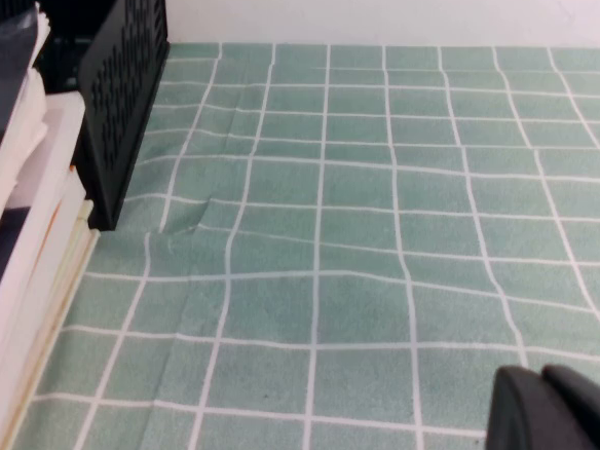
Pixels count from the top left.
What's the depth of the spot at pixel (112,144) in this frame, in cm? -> 36.8cm.
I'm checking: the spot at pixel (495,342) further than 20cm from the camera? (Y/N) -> Y.
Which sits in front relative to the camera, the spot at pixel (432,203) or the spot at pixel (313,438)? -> The spot at pixel (313,438).
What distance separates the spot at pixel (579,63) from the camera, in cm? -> 55.0cm.
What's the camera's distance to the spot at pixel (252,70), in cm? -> 53.7cm.
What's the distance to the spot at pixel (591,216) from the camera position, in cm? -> 39.0cm.
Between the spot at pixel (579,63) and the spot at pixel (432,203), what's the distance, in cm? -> 25.4cm.
